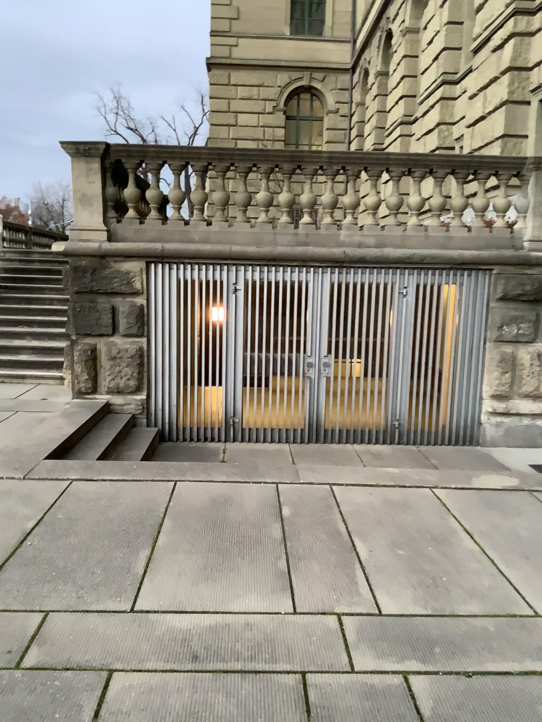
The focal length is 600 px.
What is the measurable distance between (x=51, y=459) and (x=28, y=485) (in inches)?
21.2

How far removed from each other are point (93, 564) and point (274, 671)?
121cm

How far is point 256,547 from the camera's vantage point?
11.1 feet

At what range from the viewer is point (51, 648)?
7.94ft

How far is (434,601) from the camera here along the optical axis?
288cm

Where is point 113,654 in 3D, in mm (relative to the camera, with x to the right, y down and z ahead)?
(-629, 1209, 2406)

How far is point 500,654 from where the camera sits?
2.49m

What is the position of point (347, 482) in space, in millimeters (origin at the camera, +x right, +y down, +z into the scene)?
(578, 966, 4484)

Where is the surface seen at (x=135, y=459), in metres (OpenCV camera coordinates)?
(-1.09, 0.86, 4.85)

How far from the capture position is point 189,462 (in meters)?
4.90

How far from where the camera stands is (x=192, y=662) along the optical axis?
2.38m

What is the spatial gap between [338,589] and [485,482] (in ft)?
6.68

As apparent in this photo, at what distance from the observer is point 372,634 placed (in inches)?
102

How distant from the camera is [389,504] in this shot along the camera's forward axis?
4.06 m

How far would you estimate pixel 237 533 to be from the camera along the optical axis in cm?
356

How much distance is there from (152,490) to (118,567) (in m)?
1.11
